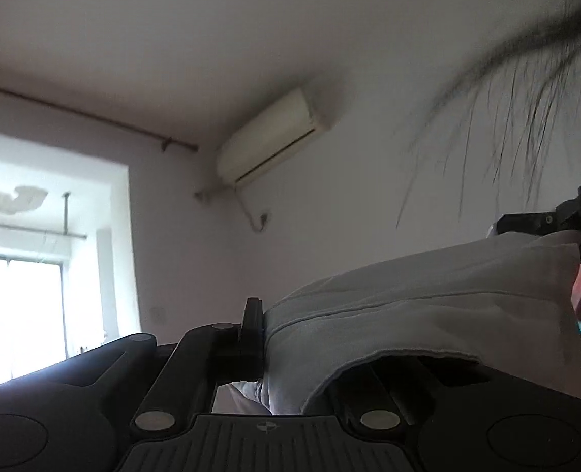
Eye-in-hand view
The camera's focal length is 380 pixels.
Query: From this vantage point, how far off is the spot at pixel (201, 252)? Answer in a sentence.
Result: The camera sees the spot at pixel (201, 252) at a depth of 220 cm.
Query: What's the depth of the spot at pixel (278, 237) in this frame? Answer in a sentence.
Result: The spot at pixel (278, 237) is at a depth of 219 cm.
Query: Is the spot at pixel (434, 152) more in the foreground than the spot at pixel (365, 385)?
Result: no
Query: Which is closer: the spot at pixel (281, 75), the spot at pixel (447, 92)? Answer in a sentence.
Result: Of the spot at pixel (281, 75) and the spot at pixel (447, 92), the camera is closer to the spot at pixel (447, 92).
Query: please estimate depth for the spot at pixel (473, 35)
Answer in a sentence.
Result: The camera is separated from the spot at pixel (473, 35) by 152 cm.
